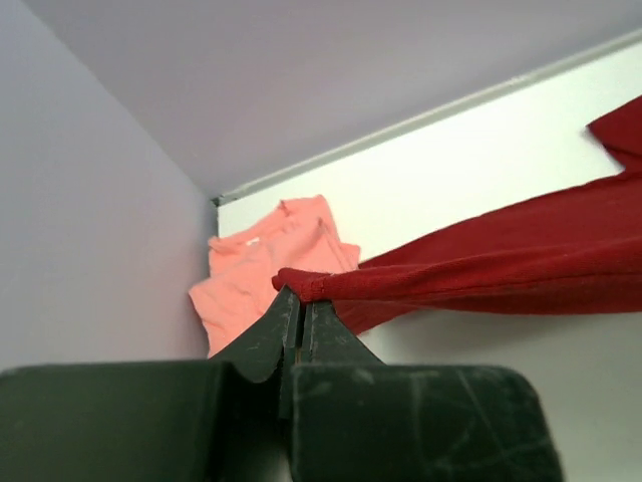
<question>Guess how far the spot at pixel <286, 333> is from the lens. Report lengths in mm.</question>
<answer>93 mm</answer>
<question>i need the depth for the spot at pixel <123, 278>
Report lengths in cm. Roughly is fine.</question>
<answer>49 cm</answer>
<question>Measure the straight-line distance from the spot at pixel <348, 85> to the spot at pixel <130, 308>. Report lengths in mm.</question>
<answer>473 mm</answer>
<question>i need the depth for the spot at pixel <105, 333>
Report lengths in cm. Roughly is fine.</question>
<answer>43 cm</answer>
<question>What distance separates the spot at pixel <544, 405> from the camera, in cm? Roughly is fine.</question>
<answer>42 cm</answer>
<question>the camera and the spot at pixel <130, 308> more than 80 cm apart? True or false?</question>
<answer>False</answer>
